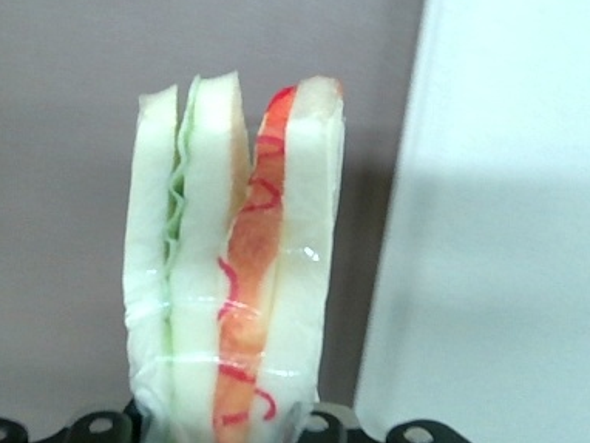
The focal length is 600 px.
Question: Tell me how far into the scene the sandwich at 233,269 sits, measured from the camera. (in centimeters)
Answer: 13.9 centimeters

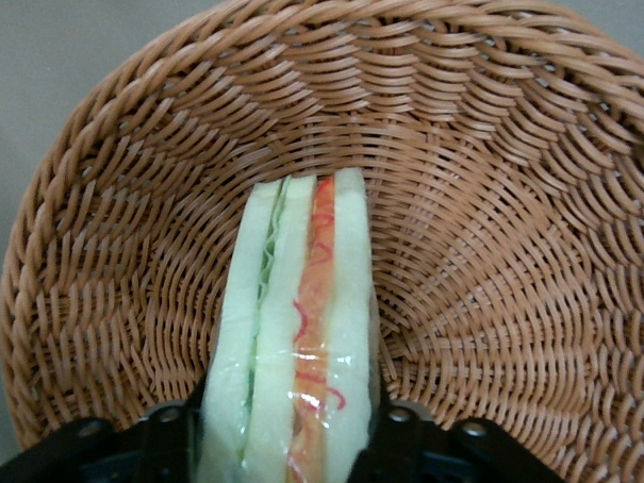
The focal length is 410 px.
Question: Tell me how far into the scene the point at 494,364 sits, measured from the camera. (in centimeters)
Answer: 18.6 centimeters

